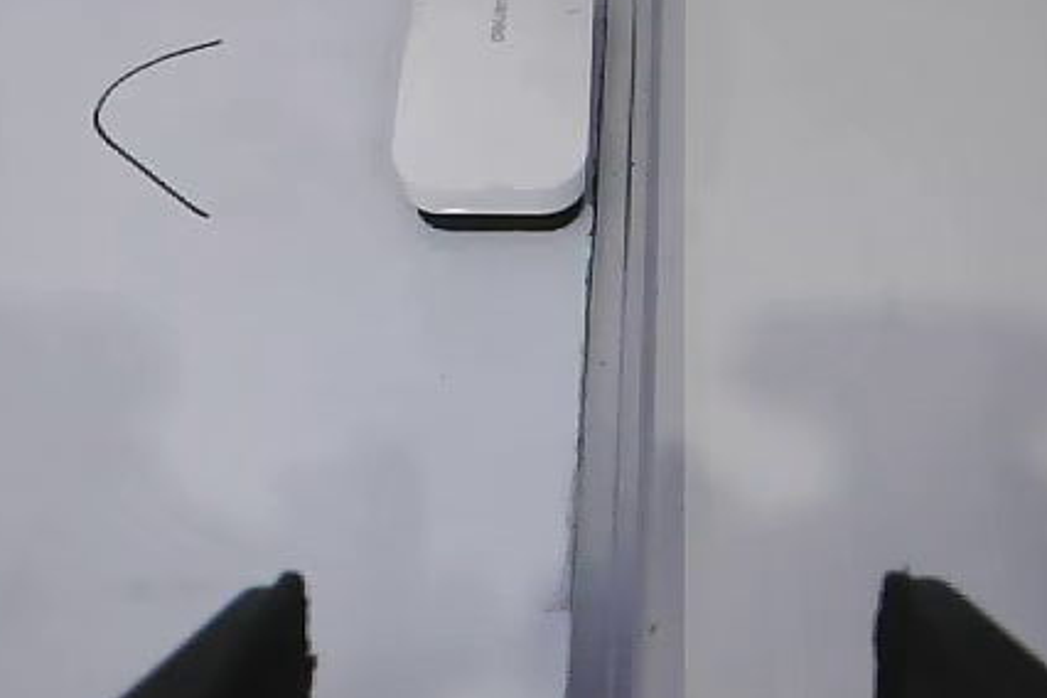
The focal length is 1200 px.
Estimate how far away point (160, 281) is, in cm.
39.1
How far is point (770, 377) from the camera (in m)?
0.371
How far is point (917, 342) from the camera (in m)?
0.376
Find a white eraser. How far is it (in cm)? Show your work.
Pixel: (497, 70)
Endpoints: (405, 73), (591, 82)
Apparent size = sqrt((591 - 405)^2 + (82 - 73)^2) = 186 px
Real size: about 6.2 cm
Depth = focal length * real size / apparent size = 1200 * 6.2 / 186 = 40.0 cm
